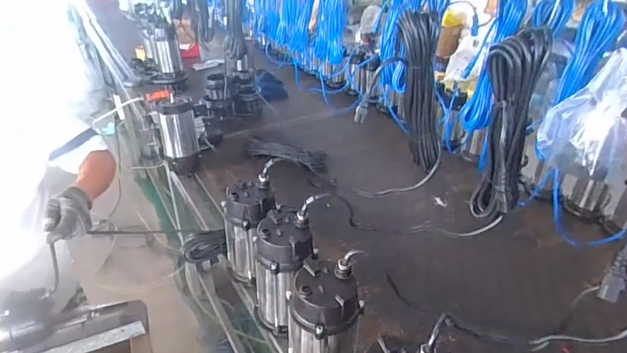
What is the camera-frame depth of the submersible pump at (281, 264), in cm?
91.4
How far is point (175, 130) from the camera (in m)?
1.459
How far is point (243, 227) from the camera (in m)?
0.989
